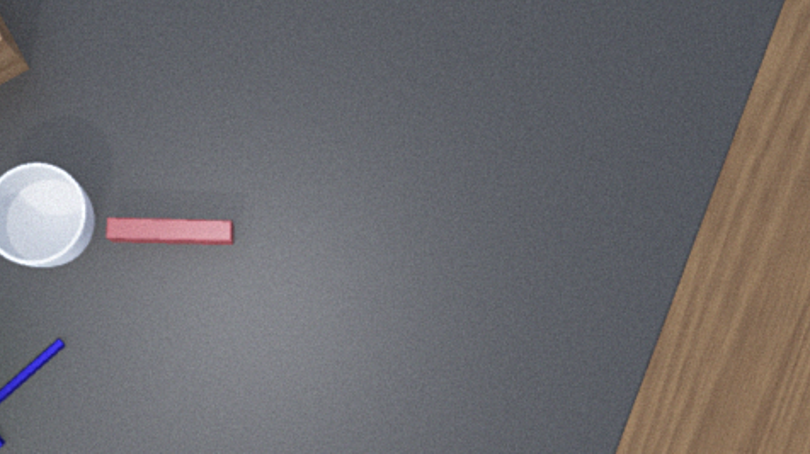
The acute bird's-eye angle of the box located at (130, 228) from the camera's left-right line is 0 deg.
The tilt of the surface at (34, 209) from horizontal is 0 deg.
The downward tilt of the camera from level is 81 deg.
